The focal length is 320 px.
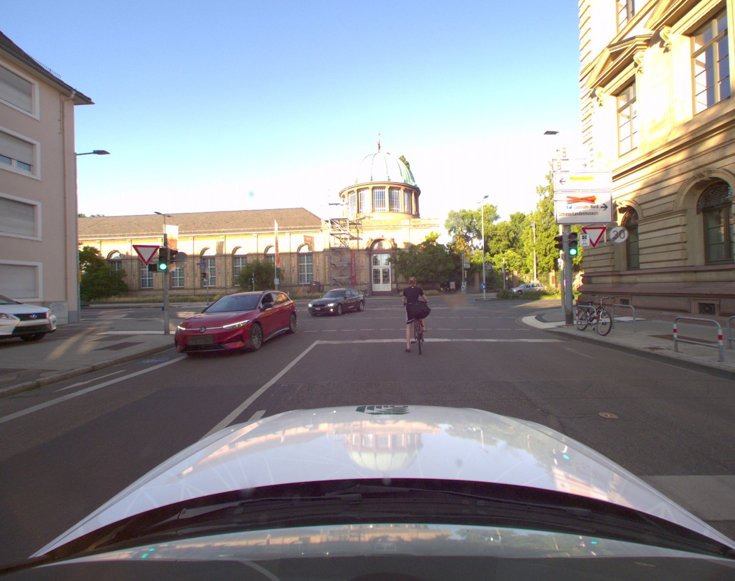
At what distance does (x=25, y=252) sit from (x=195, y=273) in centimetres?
3559

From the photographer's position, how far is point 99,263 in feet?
155

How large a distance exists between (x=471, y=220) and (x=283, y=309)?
246 feet

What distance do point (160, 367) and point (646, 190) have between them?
15995 millimetres

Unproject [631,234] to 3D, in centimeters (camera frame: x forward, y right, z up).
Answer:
(1282, 1092, 231)

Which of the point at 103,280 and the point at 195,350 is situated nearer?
the point at 195,350

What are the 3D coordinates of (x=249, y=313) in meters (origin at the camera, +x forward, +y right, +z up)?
(8.32, -3.02, -0.58)

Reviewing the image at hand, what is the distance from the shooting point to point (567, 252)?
42.8 metres

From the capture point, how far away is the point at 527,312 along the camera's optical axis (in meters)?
17.4

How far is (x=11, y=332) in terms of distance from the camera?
9137 mm

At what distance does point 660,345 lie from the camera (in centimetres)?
684

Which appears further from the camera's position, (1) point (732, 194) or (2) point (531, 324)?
(2) point (531, 324)

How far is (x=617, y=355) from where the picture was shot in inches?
262

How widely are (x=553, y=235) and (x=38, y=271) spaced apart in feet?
168

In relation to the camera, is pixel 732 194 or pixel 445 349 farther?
pixel 732 194

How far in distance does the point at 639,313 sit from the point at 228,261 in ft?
156

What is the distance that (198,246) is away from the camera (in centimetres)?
4807

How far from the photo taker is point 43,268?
14859mm

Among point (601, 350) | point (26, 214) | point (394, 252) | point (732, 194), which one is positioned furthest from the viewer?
point (394, 252)

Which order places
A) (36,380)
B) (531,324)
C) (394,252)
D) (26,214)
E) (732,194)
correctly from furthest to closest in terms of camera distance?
(394,252) → (26,214) → (531,324) → (732,194) → (36,380)

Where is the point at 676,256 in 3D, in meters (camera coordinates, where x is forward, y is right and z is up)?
(10.06, 10.07, 1.09)

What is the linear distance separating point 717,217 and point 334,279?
38.7 meters

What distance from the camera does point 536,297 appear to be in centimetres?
2665
